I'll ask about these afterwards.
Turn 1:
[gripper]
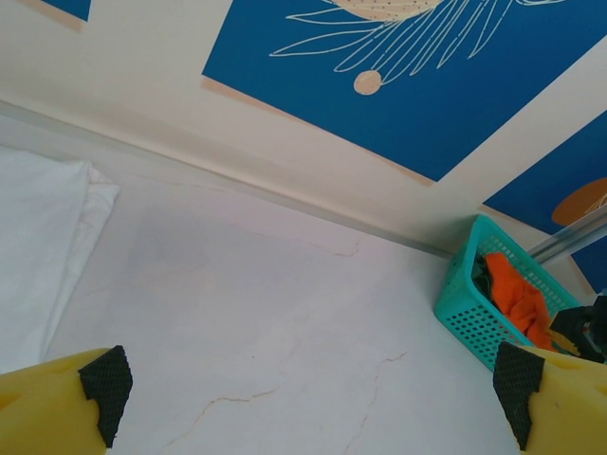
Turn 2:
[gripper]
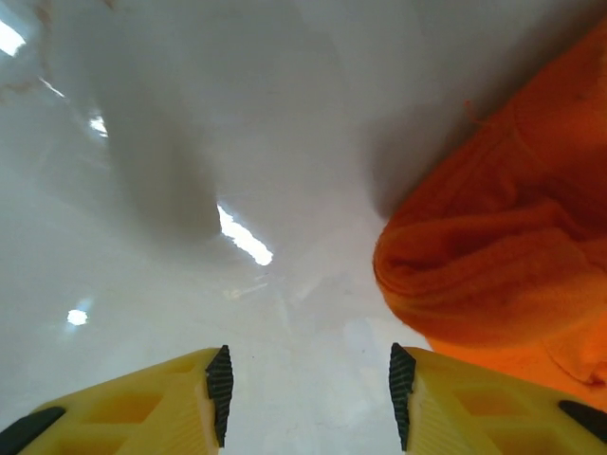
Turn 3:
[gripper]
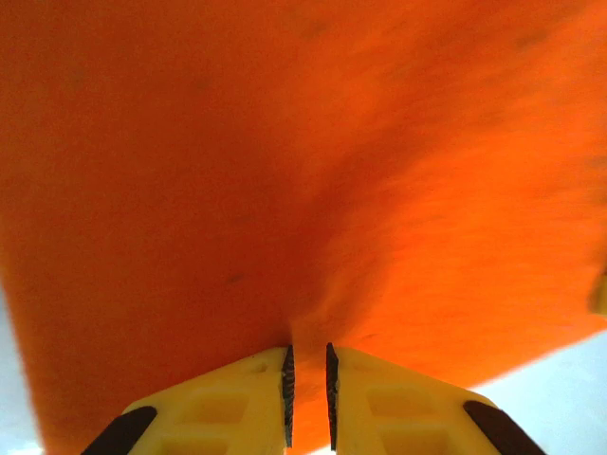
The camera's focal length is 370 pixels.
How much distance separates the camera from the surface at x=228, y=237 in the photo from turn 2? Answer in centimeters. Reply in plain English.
10.3 centimeters, roughly.
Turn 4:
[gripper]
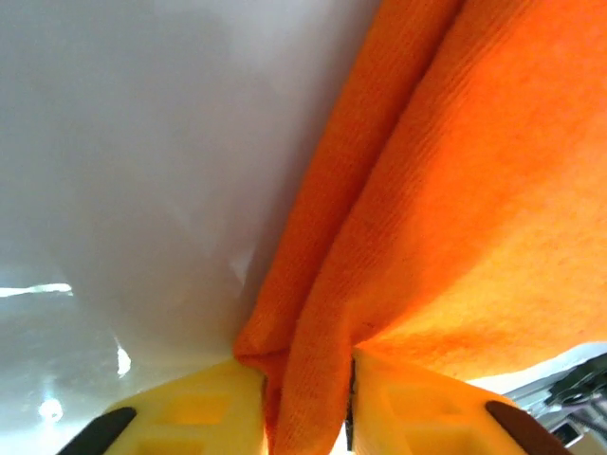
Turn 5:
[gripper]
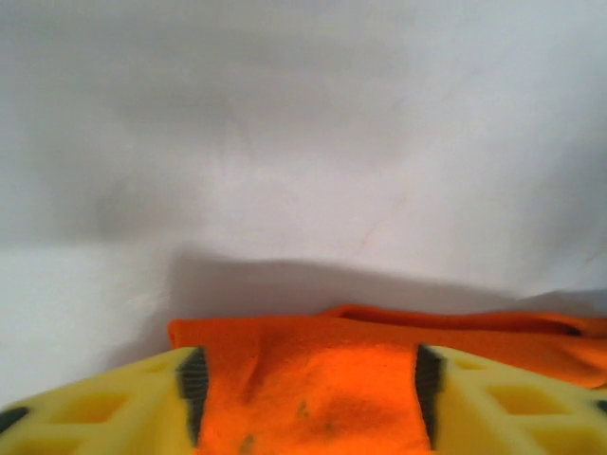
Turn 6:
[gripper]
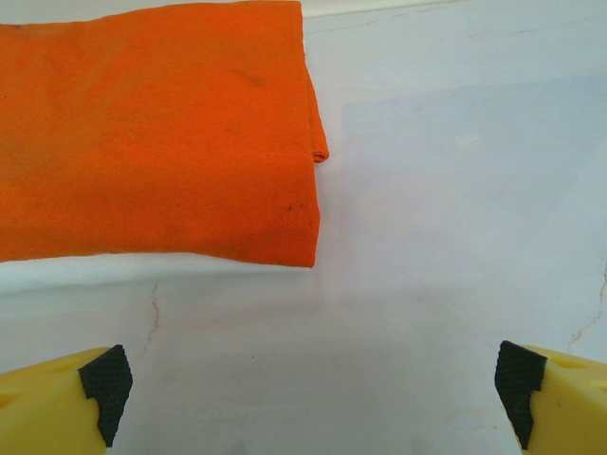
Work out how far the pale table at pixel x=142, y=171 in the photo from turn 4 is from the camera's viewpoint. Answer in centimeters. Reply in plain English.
5.2 centimeters.
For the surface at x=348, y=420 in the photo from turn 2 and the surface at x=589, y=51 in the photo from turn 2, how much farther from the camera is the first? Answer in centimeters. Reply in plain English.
Around 12.6 centimeters, I think.
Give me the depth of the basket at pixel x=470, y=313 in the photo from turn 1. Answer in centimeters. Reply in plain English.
56.4 centimeters or so.
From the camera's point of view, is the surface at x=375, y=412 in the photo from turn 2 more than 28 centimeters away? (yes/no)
no
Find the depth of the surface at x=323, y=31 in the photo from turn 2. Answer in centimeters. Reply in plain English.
Estimated at 7.4 centimeters.
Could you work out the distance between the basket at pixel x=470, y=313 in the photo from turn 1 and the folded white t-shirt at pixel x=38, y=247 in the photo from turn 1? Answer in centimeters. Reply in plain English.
That's roughly 55.5 centimeters.
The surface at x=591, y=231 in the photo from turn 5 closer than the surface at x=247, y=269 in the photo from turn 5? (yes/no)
no
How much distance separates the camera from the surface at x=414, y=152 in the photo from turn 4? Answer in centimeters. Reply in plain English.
6.8 centimeters.
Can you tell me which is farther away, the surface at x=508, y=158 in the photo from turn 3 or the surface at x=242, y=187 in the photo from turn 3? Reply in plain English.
My answer is the surface at x=508, y=158 in the photo from turn 3.
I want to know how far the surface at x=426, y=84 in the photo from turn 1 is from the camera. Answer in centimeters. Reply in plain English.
The surface at x=426, y=84 in the photo from turn 1 sits about 49.2 centimeters away.
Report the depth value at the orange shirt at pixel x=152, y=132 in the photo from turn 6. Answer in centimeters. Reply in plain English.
18.6 centimeters, roughly.
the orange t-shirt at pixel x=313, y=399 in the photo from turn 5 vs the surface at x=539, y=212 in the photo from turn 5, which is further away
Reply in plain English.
The surface at x=539, y=212 in the photo from turn 5 sits farther back.
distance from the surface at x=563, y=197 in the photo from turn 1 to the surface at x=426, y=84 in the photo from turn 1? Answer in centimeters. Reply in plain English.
Around 42.2 centimeters.
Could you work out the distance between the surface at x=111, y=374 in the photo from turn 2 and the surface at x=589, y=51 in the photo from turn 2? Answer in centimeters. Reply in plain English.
roughly 16.6 centimeters
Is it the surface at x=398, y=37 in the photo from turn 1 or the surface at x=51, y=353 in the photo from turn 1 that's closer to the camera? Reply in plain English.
The surface at x=51, y=353 in the photo from turn 1 is nearer.
